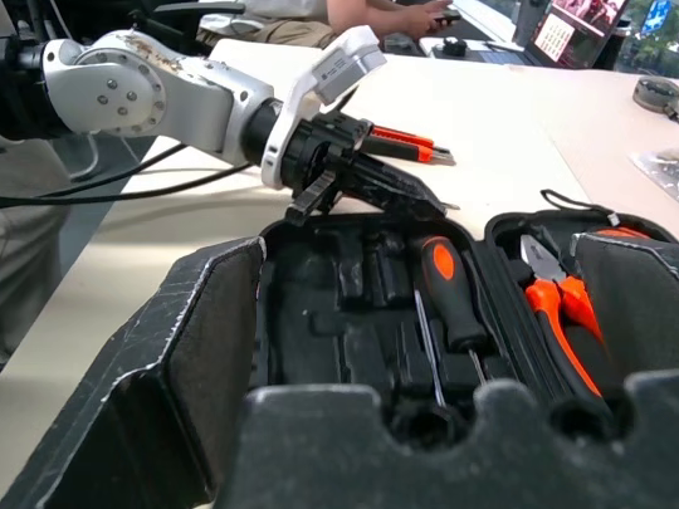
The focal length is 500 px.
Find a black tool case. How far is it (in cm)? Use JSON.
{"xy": [340, 449], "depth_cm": 4.4}
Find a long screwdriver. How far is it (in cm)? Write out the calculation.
Pixel: (444, 272)
Edge pixels: (440, 315), (472, 304)
Span in pixels = sqrt((472 - 440)**2 + (315 - 304)**2) = 34 px
Real span ~ 2.0 cm
Depth = focal length * real span / span in pixels = 500 * 2.0 / 34 = 29.4 cm
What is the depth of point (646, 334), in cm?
7.7
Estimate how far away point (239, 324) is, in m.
0.082
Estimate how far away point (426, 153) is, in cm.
45.1
